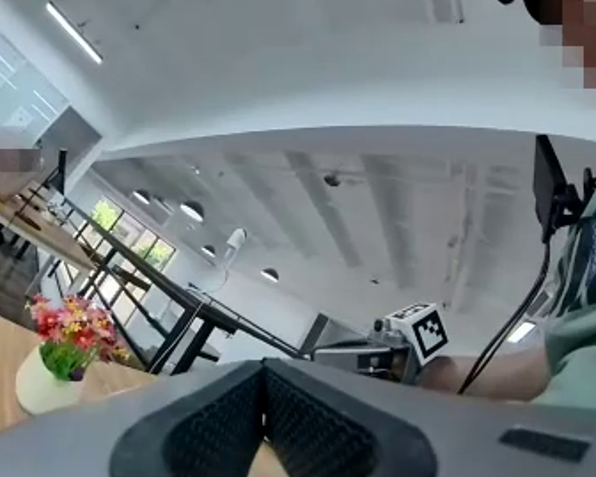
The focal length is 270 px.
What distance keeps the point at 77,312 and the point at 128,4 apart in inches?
183.31

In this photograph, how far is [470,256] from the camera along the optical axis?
153.66 inches

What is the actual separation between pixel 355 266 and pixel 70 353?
703.5 centimetres

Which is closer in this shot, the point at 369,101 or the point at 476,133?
the point at 476,133

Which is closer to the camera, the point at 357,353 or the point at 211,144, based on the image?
the point at 357,353

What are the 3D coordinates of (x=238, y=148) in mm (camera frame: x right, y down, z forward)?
(-472, -738, 2063)

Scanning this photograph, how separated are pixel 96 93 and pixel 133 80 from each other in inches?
30.46

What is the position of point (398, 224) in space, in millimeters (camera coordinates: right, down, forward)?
(1722, -232, 4563)

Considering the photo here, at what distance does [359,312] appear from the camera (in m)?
6.77

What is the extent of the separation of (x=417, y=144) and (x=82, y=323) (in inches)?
56.93

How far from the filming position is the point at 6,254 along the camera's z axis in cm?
206.1

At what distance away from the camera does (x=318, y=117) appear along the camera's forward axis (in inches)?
60.96

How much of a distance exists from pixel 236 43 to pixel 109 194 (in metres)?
5.91

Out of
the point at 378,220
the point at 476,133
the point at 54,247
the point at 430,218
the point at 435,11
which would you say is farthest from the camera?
the point at 378,220

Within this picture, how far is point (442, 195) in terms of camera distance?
3455mm

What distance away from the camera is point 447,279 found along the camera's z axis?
4754 mm

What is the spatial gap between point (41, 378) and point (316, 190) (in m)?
4.98

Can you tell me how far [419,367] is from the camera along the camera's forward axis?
33.6 cm

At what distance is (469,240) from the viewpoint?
362.6 centimetres

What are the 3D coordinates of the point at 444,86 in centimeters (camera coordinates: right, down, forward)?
(81.1, -79.9, 126.2)

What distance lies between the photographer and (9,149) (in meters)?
1.05

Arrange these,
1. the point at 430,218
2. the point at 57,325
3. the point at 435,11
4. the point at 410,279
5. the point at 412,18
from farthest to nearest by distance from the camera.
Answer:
the point at 410,279
the point at 430,218
the point at 412,18
the point at 435,11
the point at 57,325

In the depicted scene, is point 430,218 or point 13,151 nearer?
point 13,151
